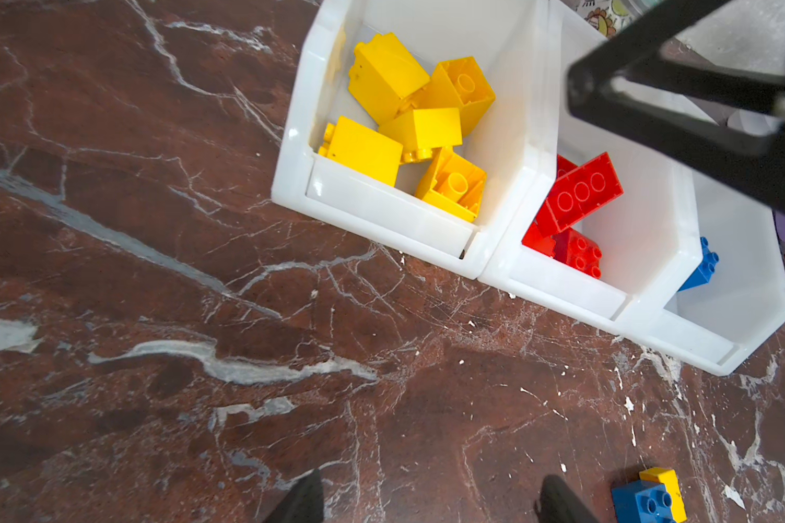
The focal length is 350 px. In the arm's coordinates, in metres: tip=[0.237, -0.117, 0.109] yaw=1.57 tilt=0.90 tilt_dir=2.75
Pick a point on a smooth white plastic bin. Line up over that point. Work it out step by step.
Smooth white plastic bin: at (451, 21)
Where the gripper would land: (345, 463)
Error right in the image ≈ 0.045 m
Error up in the image ≈ 0.271 m
Image right, in the arm's axes = (cos(yaw), sin(yaw)) = (cos(1.57), sin(1.57)) = (0.001, 1.000)
Image up, in the arm's axes = (-sin(yaw), cos(yaw)) = (-1.000, 0.001)
Move = error right × image right + error up × image up = 0.045 × (0.001, 1.000) + 0.271 × (-1.000, 0.001) = (-0.271, 0.045) m
Goal = tip + move = (0.237, -0.117) + (-0.271, 0.045) = (-0.034, -0.072) m
Length of the move = √((-0.271)² + 0.045²) = 0.275 m
Lined up before the move (within 0.02 m)? 0.275 ≥ 0.02, so no
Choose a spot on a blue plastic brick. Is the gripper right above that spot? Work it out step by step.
Blue plastic brick: at (643, 502)
Where the gripper would land: (345, 463)
Error right in the image ≈ 0.192 m
Error up in the image ≈ -0.028 m
Image right, in the arm's axes = (cos(yaw), sin(yaw)) = (cos(1.57), sin(1.57)) = (0.001, 1.000)
Image up, in the arm's axes = (-sin(yaw), cos(yaw)) = (-1.000, 0.001)
Move = error right × image right + error up × image up = 0.192 × (0.001, 1.000) + (-0.028) × (-1.000, 0.001) = (0.028, 0.192) m
Goal = tip + move = (0.237, -0.117) + (0.028, 0.192) = (0.265, 0.075) m
Length of the move = √(0.028² + 0.192²) = 0.194 m
Lined up (within 0.02 m)? 0.194 ≥ 0.02, so no
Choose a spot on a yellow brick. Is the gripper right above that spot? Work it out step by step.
Yellow brick: at (388, 73)
Where the gripper would land: (345, 463)
Error right in the image ≈ 0.003 m
Error up in the image ≈ 0.210 m
Image right, in the arm's axes = (cos(yaw), sin(yaw)) = (cos(1.57), sin(1.57)) = (0.001, 1.000)
Image up, in the arm's axes = (-sin(yaw), cos(yaw)) = (-1.000, 0.001)
Move = error right × image right + error up × image up = 0.003 × (0.001, 1.000) + 0.210 × (-1.000, 0.001) = (-0.210, 0.003) m
Goal = tip + move = (0.237, -0.117) + (-0.210, 0.003) = (0.027, -0.114) m
Length of the move = √((-0.210)² + 0.003²) = 0.210 m
Lined up (within 0.02 m)? 0.210 ≥ 0.02, so no
